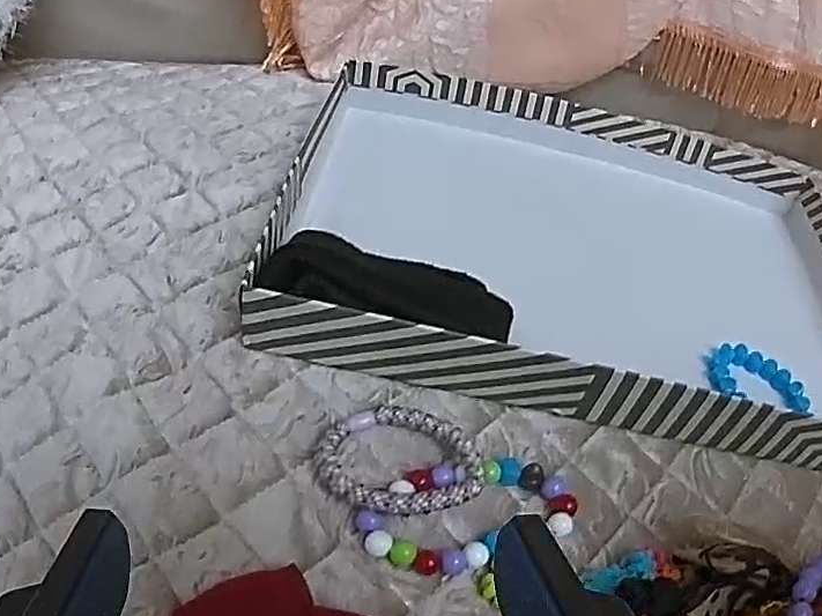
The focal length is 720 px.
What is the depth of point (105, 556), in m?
0.10
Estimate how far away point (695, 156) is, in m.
0.41
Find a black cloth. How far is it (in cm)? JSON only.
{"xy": [315, 266], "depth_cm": 28.7}
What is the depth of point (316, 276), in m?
0.29
